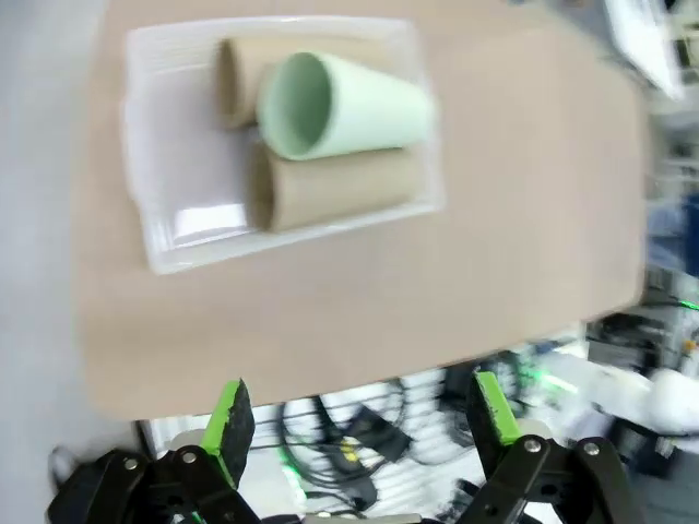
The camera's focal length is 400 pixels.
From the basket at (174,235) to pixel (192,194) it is 4.4 cm.
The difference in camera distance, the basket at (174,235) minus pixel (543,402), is -49.6 cm.
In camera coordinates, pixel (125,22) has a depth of 30.9 cm.
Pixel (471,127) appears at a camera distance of 51.1 cm.
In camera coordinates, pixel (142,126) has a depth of 33.5 cm.
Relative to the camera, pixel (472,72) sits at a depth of 50.4 cm.
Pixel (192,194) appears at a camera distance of 36.5 cm.
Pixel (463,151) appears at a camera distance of 50.9 cm.
